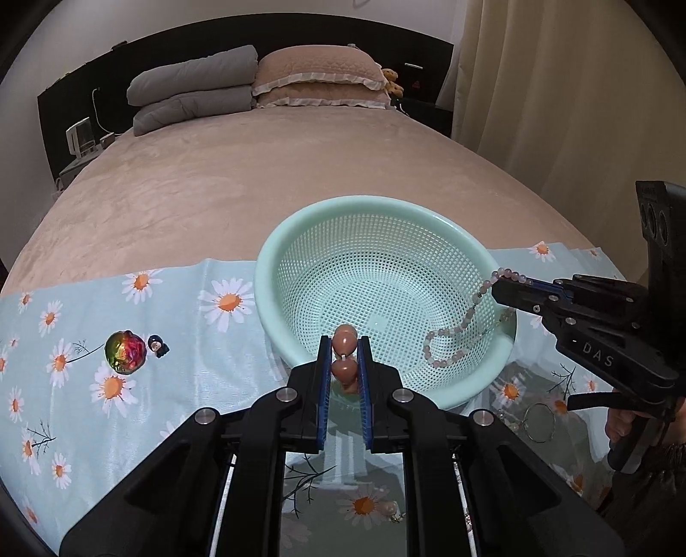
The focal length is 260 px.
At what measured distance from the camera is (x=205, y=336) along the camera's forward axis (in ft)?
0.702

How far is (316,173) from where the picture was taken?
0.467 meters

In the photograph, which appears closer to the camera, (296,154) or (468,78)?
(296,154)

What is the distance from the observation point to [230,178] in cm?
43.3

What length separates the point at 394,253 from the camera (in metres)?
0.297

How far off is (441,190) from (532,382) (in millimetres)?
392

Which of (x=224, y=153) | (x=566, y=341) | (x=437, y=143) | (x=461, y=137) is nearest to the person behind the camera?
(x=566, y=341)

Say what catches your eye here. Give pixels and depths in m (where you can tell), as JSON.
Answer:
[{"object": "daisy-print cloth", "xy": [180, 300], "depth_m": 0.237}, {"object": "bed", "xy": [266, 172], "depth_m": 0.459}, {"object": "thin wire ring", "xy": [539, 422]}, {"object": "iridescent round ornament", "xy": [125, 351], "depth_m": 0.178}, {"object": "small dark figurine", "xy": [157, 345], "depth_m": 0.192}]

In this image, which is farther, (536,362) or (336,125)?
(336,125)

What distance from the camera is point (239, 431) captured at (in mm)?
63

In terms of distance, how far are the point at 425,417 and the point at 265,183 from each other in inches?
17.32

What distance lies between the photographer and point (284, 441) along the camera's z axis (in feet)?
0.203

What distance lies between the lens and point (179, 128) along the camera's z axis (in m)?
0.785

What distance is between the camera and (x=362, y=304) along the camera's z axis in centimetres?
26.6

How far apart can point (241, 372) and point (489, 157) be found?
5.238 feet

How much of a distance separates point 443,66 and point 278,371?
6.889 ft

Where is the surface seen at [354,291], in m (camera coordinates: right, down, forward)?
(0.013, 0.012, 0.277)

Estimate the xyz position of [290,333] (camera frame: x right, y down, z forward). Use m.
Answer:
(-0.030, 0.032, 0.150)
